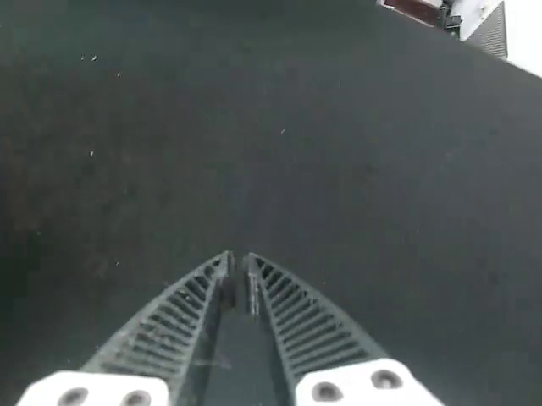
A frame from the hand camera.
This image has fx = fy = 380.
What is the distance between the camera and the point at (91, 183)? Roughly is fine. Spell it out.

twenty-four centimetres

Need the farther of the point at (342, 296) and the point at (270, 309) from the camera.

the point at (342, 296)

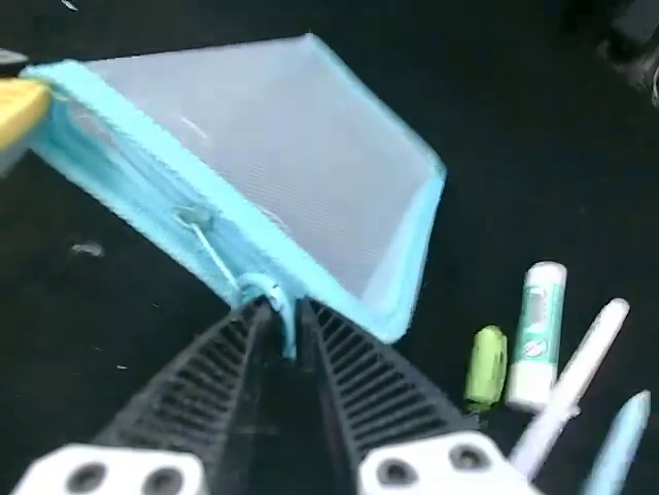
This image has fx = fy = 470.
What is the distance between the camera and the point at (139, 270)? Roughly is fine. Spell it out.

twenty-six centimetres

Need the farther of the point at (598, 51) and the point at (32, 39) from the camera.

the point at (598, 51)

